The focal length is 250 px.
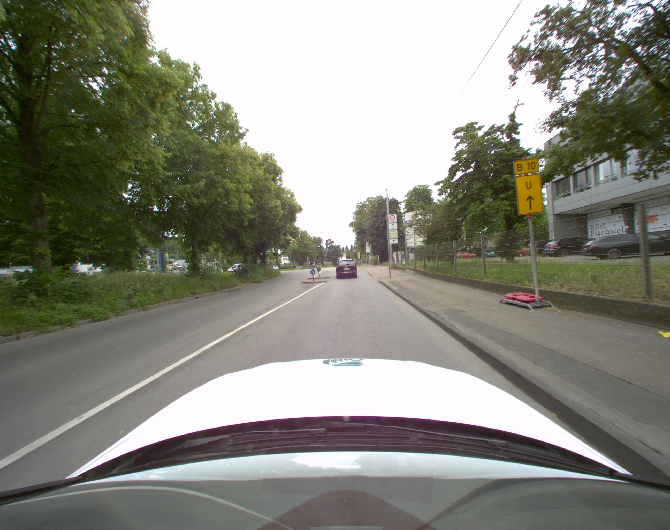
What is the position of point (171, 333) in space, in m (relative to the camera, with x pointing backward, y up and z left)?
(-6.00, -1.64, 4.03)

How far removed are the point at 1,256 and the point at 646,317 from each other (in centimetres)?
3081

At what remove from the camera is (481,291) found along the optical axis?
29.1 ft

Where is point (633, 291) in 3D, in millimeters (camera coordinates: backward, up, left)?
(-4586, -511, -5367)

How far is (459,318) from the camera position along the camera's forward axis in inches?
231

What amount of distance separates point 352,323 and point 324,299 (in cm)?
413

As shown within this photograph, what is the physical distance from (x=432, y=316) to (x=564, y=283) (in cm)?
329

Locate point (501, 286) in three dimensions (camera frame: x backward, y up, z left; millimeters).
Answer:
(-7977, -723, -5161)

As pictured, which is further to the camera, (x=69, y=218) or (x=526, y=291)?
(x=69, y=218)

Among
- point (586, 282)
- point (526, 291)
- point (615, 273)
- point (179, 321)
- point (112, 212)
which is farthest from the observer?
point (112, 212)

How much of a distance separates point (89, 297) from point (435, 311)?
11928 mm

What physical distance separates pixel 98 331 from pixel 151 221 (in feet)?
41.6

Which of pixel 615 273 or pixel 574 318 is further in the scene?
pixel 615 273

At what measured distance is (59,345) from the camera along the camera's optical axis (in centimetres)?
531

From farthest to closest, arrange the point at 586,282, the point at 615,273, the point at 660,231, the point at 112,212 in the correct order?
the point at 112,212
the point at 586,282
the point at 615,273
the point at 660,231

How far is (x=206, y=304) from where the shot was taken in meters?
10.6

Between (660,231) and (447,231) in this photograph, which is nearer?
(660,231)

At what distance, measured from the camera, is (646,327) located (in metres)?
3.97

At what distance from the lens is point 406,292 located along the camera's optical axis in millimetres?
10754

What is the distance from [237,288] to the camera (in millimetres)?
17721

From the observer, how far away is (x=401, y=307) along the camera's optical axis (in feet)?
26.5

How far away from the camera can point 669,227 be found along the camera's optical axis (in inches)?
151

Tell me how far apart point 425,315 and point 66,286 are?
11.6 m
